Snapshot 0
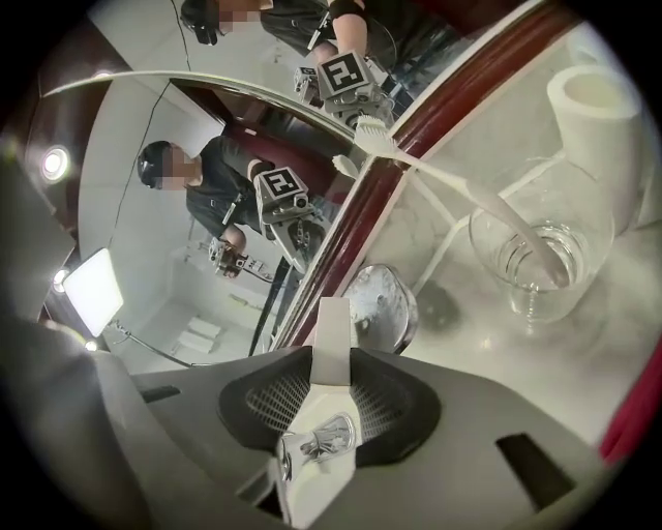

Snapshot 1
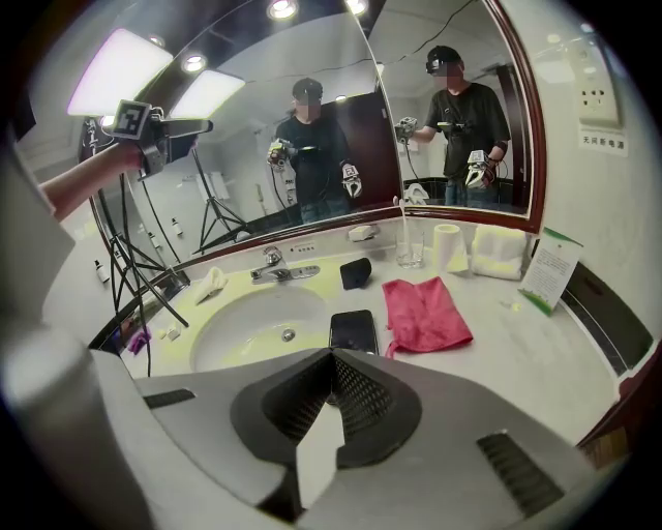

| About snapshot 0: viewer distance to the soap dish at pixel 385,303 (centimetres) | 12 |
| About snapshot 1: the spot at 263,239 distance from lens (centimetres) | 57 |
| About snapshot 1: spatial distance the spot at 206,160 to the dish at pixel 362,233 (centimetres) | 218 |
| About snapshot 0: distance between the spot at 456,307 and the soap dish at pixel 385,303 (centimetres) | 9 |
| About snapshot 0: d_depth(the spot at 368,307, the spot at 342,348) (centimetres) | 3 |
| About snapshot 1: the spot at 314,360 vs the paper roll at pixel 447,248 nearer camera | spot at 314,360 |
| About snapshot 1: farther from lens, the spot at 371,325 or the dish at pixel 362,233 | dish at pixel 362,233 |
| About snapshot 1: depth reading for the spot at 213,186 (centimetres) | 142 |
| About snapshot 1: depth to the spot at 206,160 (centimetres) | 131 |
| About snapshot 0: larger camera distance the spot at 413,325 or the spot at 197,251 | spot at 197,251 |
